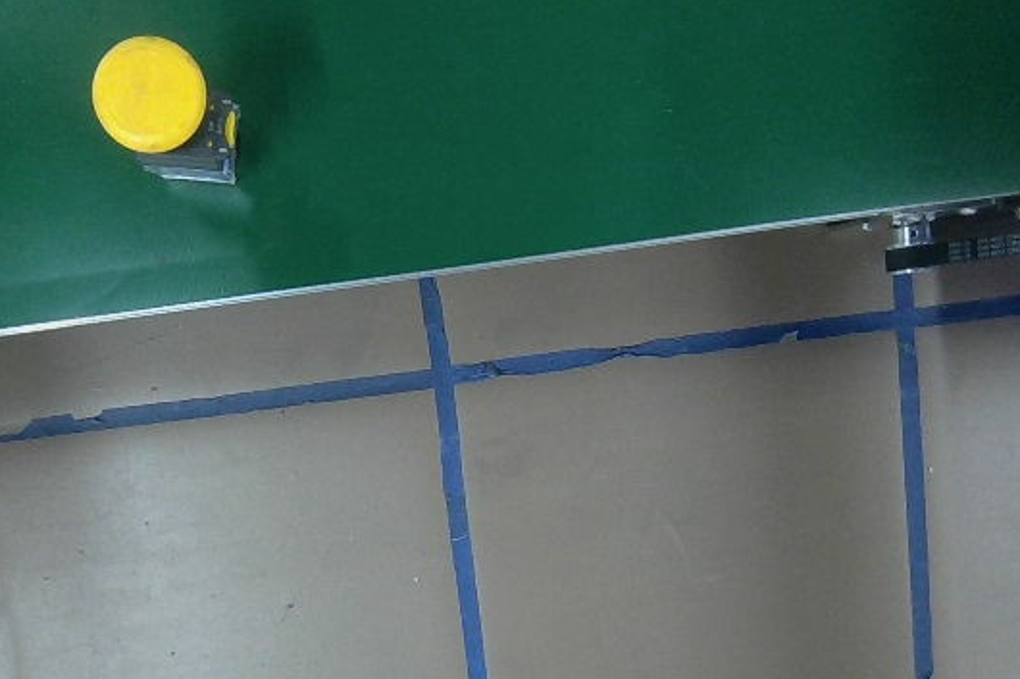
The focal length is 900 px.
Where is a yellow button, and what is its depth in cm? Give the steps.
Pixel: (149, 87)
Opposite edges: (150, 37), (150, 152)
Apparent size = 152 - 37 = 115 px
Real size ≈ 4.0 cm
Distance from the camera = focal length × real size / apparent size = 900 × 4.0 / 115 = 31.3 cm
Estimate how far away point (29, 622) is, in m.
0.47
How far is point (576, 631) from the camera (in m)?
0.47
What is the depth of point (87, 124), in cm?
36.8
